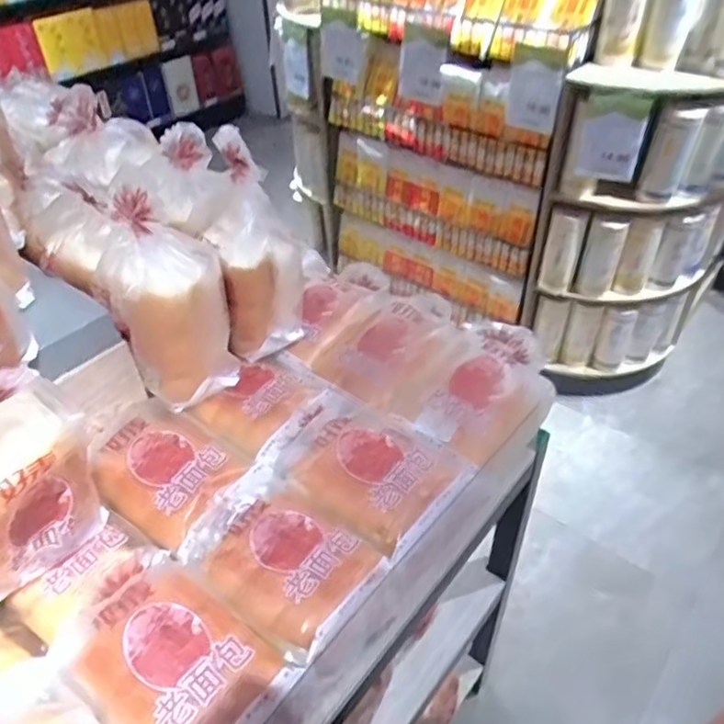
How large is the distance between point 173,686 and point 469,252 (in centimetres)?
164.3

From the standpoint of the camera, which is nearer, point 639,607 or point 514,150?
point 639,607

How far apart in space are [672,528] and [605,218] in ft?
2.795

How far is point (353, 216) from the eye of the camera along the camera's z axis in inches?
85.31

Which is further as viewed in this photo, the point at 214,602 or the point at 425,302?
the point at 425,302

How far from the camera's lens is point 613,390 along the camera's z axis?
1.992 m

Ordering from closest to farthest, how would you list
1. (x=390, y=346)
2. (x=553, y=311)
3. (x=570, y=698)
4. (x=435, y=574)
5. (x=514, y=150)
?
(x=435, y=574)
(x=390, y=346)
(x=570, y=698)
(x=514, y=150)
(x=553, y=311)

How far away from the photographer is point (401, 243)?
210.5 centimetres

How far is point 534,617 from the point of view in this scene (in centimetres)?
145.3

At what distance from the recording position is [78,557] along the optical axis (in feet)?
2.072

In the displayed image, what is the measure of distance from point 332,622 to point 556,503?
1300 millimetres

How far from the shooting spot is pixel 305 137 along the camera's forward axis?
214.7cm

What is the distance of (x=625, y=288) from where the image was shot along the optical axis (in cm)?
176.2

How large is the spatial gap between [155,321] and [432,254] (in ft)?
4.796

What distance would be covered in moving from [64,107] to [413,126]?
1149mm

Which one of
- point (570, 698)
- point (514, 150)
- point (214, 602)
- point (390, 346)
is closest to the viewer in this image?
point (214, 602)

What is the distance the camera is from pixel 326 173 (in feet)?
7.078

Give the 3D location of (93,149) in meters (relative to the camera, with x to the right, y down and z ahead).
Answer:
(-0.384, -0.304, 0.895)

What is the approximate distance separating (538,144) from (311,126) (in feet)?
2.615

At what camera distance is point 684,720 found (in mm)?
1336

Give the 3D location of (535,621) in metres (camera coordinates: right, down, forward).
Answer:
(0.401, 0.600, 1.449)

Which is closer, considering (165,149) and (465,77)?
(165,149)

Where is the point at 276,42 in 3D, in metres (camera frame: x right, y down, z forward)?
(-0.303, -1.126, 2.208)
